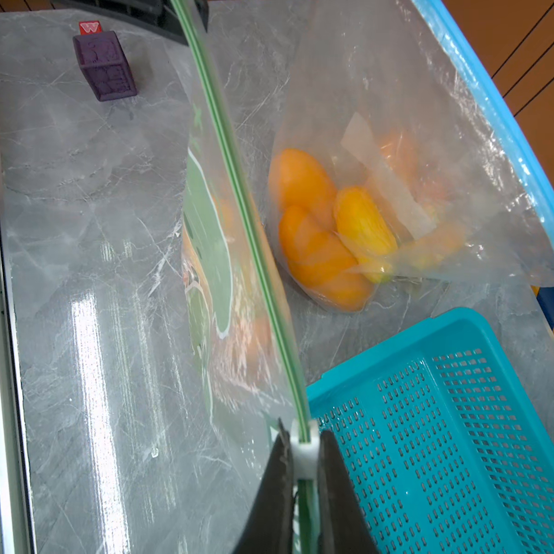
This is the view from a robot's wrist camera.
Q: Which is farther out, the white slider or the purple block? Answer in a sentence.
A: The purple block is deeper.
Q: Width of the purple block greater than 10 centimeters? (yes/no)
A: No.
